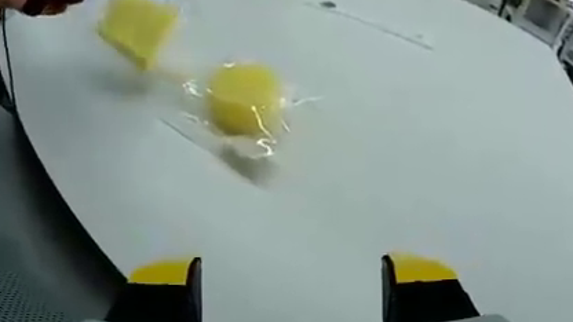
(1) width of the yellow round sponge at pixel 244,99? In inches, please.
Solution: 3.0
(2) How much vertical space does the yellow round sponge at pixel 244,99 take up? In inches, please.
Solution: 1.6
